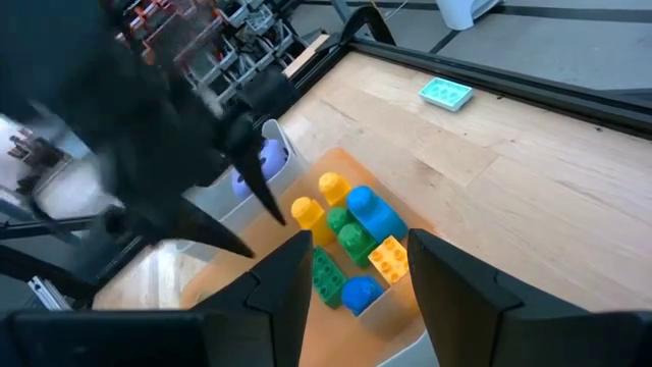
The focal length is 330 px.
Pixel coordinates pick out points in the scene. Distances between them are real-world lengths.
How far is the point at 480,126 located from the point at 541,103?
0.060 metres

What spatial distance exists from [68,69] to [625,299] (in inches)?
12.88

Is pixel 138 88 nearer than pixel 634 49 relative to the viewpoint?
Yes

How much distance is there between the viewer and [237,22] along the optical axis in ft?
6.481

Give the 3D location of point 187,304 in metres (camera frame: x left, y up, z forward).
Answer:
(0.158, -0.136, 0.372)

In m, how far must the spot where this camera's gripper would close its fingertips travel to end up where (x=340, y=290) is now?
0.222

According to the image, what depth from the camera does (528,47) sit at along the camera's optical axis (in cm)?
155.4

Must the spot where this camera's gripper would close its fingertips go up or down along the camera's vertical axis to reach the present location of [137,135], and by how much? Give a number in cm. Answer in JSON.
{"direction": "up", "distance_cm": 4.2}

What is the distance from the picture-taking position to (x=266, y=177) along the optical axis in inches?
15.69

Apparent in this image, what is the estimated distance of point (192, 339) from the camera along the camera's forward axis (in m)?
0.035

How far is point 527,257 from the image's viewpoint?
0.834 feet

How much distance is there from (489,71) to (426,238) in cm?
35.3

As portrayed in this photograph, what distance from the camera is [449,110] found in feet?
1.316

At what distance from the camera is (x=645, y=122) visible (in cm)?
25.0

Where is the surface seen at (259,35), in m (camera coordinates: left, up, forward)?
(0.423, 0.937, 2.046)

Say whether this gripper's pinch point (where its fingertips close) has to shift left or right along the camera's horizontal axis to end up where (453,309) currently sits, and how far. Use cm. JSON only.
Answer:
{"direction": "right", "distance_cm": 1.8}

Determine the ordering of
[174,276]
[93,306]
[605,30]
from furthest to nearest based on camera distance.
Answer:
[605,30] → [93,306] → [174,276]

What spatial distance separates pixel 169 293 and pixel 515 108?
0.544 meters

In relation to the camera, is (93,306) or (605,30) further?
(605,30)

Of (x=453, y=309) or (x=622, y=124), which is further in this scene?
(x=622, y=124)

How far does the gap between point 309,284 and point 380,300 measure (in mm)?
175

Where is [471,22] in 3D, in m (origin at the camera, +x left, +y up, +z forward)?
(-0.845, 0.949, 1.909)

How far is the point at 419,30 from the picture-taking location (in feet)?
7.387

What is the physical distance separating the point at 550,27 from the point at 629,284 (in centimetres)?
179.2

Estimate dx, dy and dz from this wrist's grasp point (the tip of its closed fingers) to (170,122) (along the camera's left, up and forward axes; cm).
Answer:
(8.5, 4.8, 4.8)

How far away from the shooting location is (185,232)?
0.231 m

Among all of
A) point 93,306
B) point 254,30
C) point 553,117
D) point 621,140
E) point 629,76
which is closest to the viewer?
point 621,140
